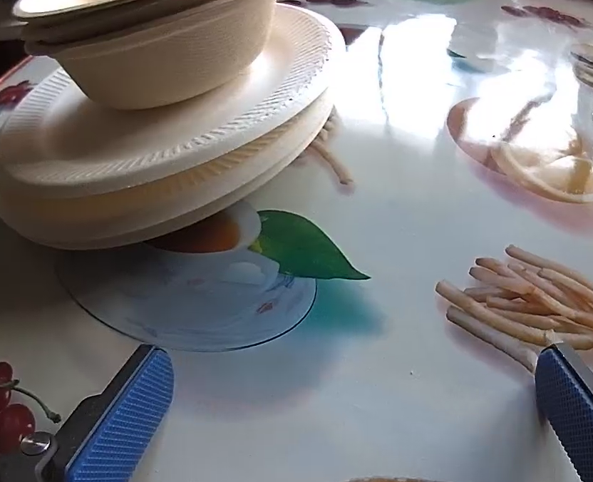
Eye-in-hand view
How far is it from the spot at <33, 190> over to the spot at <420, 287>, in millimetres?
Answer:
Straight-line distance, the spot at <33, 190> to the spot at <420, 287>: 137 mm.
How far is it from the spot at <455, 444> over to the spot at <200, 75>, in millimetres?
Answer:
Straight-line distance, the spot at <455, 444> to the spot at <200, 75>: 154 mm.
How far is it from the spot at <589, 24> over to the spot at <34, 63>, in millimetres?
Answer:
Straight-line distance, the spot at <589, 24> to the spot at <34, 63>: 455 mm.
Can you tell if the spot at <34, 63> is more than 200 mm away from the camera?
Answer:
yep
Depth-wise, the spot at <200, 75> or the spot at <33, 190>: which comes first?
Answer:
In this photo, of the spot at <200, 75> and the spot at <33, 190>, the one closer to the camera is the spot at <33, 190>.
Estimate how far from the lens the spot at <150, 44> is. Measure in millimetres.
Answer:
Relative to the camera, the spot at <150, 44> sits at a depth of 137 mm.
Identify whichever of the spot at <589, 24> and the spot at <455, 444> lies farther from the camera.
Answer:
As for the spot at <589, 24> and the spot at <455, 444>, the farther away is the spot at <589, 24>.
